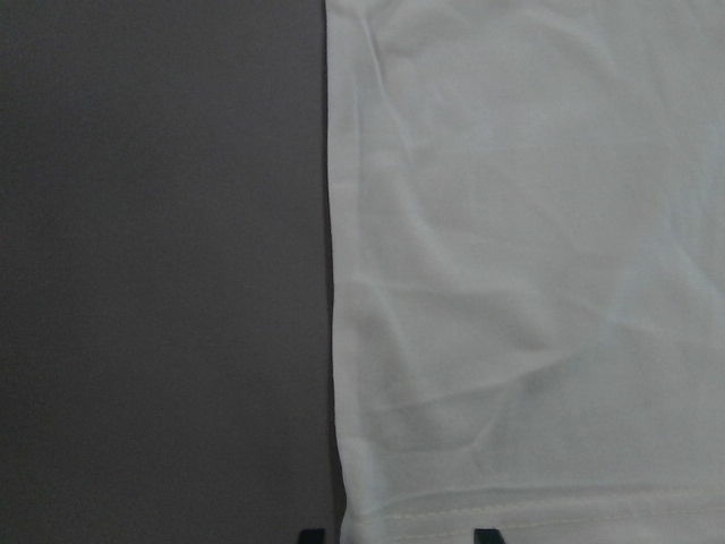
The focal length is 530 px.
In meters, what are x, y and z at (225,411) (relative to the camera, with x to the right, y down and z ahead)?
(-0.042, 0.042, 0.163)

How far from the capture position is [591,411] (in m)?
0.175

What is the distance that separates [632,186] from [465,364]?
87 millimetres

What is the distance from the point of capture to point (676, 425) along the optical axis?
7.04 inches

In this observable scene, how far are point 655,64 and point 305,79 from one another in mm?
126

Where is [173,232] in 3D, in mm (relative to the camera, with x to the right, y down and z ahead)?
(-59, -13, 165)

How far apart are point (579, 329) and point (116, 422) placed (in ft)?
0.494

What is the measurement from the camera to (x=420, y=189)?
0.570 feet

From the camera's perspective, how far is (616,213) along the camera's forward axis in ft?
0.599

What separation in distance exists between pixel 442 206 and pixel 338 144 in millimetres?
40

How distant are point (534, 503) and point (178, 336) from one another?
0.411 feet

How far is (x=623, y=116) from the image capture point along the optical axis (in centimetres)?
18.6

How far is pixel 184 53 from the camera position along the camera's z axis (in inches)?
6.66

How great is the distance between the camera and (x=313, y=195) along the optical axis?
0.561 ft

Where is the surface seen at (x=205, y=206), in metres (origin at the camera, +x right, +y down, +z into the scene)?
(-0.050, -0.022, 0.166)

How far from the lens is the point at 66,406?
15.8 cm

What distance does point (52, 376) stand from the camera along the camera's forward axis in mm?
158

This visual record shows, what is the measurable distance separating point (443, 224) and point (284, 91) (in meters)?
0.068
